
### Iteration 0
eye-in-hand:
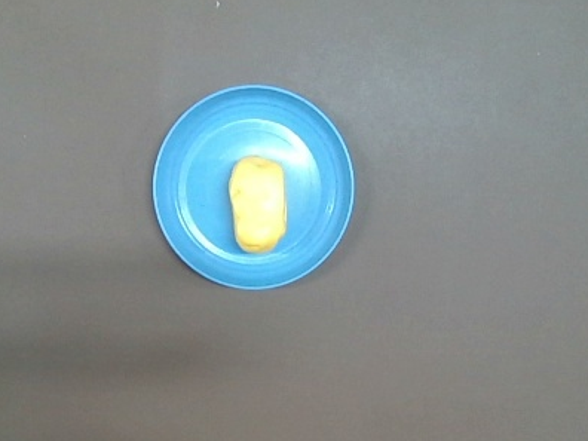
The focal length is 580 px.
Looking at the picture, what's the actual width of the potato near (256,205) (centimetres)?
5.1 cm
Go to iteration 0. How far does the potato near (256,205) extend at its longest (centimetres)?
9.2 cm

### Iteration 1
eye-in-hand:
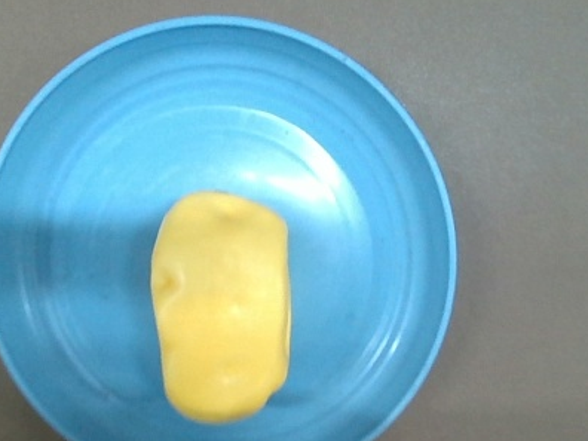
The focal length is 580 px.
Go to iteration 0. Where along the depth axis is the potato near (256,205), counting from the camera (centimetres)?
53.7 cm
